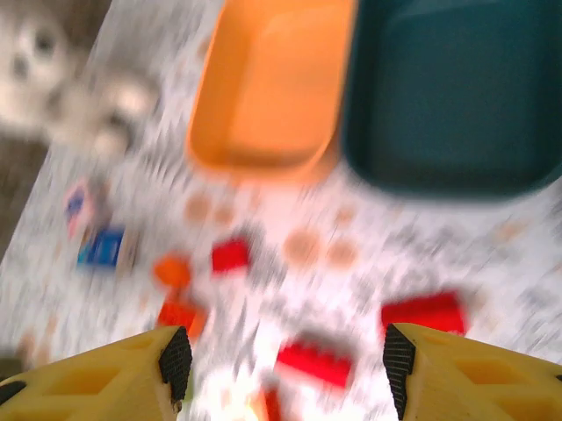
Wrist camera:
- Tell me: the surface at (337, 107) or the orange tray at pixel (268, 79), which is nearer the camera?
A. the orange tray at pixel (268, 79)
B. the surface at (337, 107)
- B. the surface at (337, 107)
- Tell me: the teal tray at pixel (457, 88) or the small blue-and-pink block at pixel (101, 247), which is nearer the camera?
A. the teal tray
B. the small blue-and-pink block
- A. the teal tray
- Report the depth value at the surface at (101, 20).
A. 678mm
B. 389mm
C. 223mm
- A. 678mm
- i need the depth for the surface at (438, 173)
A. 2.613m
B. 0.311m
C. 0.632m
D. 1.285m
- B. 0.311m
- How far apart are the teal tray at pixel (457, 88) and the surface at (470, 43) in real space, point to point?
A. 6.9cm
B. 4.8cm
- B. 4.8cm
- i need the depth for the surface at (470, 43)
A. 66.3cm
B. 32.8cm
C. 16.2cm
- B. 32.8cm
